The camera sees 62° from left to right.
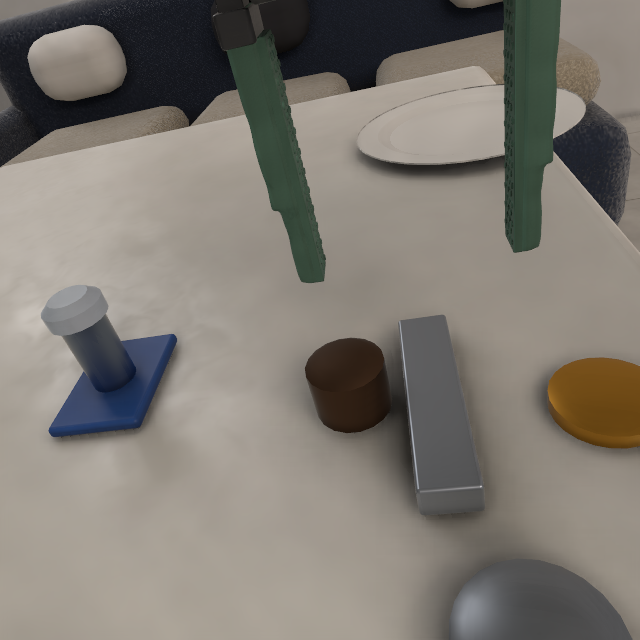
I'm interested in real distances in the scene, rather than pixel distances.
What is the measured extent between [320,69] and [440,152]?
1.740 m

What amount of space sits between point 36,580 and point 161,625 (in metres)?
0.073

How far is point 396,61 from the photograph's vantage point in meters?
1.826

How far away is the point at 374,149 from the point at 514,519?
0.442 meters

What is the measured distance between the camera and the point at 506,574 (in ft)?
0.605

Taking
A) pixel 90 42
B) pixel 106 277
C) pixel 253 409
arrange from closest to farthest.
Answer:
pixel 253 409 → pixel 106 277 → pixel 90 42

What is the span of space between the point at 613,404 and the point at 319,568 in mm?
151

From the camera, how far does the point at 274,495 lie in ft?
0.840

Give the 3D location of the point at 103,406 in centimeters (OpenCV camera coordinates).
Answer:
(-13.3, 5.3, 32.6)

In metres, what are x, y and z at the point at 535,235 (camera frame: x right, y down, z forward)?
(0.088, -0.035, 0.217)

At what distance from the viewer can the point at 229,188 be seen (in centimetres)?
60.6

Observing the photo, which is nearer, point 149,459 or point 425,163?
point 149,459

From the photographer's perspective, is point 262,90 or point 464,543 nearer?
point 262,90

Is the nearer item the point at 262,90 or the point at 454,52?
the point at 262,90

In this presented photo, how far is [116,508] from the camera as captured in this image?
27.1 cm

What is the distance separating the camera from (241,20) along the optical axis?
17.5 cm

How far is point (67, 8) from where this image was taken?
2.042 meters

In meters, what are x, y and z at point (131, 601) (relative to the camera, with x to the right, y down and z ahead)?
(-0.081, 0.121, 0.228)

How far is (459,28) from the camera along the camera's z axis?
1968 millimetres

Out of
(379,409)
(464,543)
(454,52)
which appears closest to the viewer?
(464,543)

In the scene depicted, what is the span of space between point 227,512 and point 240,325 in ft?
0.503

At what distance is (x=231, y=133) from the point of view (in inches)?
31.14

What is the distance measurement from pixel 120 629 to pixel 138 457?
0.094 metres
